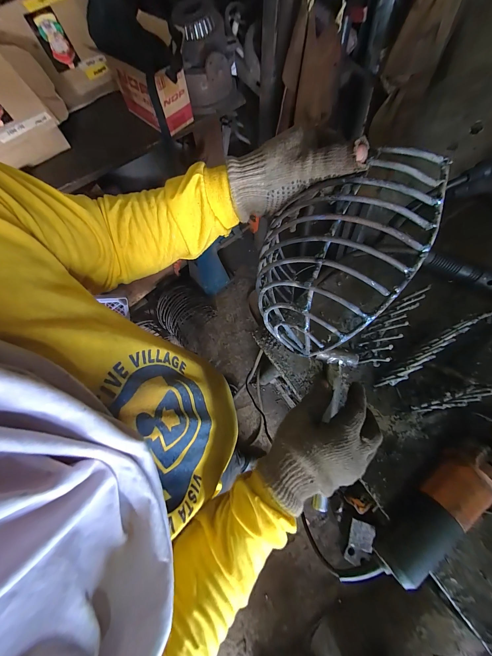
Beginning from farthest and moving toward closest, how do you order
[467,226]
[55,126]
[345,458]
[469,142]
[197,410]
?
[469,142] > [55,126] > [467,226] > [197,410] > [345,458]

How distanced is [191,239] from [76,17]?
958 mm

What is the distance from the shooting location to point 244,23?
0.765 meters

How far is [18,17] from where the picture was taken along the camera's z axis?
661mm

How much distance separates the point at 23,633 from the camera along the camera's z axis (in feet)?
0.398

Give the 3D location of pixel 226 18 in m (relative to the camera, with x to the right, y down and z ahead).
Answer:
(-0.063, -0.981, 0.781)

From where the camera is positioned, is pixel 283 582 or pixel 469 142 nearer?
pixel 469 142

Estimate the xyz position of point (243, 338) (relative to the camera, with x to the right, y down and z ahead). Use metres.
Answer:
(-0.014, 0.058, 1.367)

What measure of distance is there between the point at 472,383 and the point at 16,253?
55.3cm

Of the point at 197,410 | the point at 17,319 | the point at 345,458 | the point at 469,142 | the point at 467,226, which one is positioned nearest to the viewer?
the point at 17,319

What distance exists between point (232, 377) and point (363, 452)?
3.527 feet

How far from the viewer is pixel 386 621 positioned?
1.043 meters

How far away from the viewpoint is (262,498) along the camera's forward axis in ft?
0.861

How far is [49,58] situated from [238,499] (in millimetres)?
1211

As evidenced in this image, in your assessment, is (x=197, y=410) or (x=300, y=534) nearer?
(x=197, y=410)

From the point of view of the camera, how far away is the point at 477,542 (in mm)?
363

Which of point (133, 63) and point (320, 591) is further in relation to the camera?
point (320, 591)

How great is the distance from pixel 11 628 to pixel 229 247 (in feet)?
3.986

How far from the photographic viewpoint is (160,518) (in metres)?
0.166

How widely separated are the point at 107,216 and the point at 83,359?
0.608 feet

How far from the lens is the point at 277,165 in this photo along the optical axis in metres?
0.241

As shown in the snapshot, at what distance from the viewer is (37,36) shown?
69.1cm

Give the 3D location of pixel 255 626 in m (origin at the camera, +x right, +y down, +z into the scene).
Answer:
(0.039, 1.228, 1.014)
